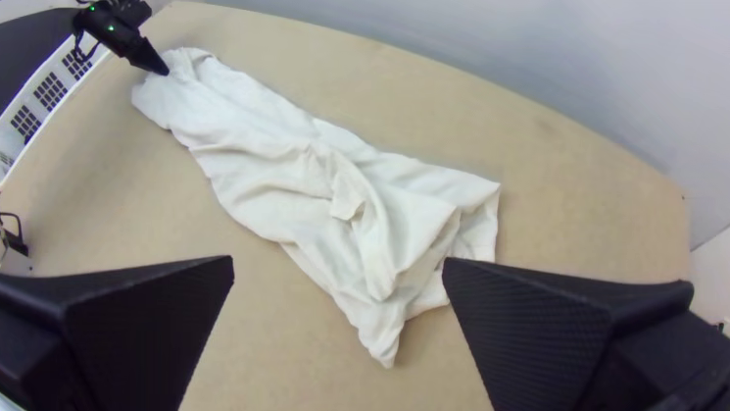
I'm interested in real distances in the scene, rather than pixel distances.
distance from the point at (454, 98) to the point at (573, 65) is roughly 25.2cm
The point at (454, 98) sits 45.2cm from the camera.
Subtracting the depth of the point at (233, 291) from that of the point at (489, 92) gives 11.0cm.
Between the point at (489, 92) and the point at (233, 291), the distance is 43.5cm.
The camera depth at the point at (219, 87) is 45.6cm.
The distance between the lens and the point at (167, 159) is 42.7cm.
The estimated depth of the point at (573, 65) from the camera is 46.4cm.
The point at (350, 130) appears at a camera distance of 43.3cm.
